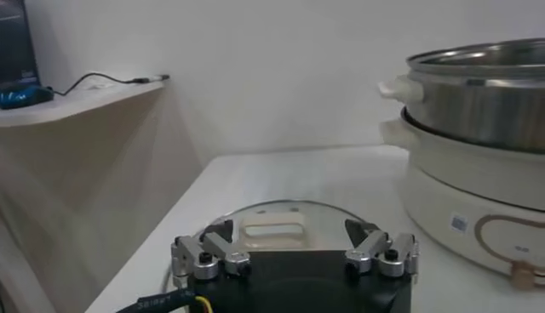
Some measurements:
[request] depth of the spot at pixel 152,242
Answer in m. Digits only.
[reply] 0.425
[request] Does the spot at pixel 178,191 lie farther from the camera than the spot at pixel 306,243?
[reply] Yes.
[request] So how far away from us is the spot at pixel 464,193 in this picture? Answer in m. Digits only.
[reply] 0.291
[request] What's the as-the-crow-flies distance from the spot at pixel 178,191 to the spot at pixel 306,243? Answer in m. Digits only.
[reply] 0.566
[request] depth of the spot at pixel 463,95
Answer in m. Digits only.
[reply] 0.264
[request] Verify: the spot at pixel 501,248 has smaller depth from the camera than the spot at pixel 358,138.
[reply] Yes.
[request] how far away is the spot at pixel 358,138 from the spot at pixel 501,248
Answer in m. Digits only.
[reply] 0.438
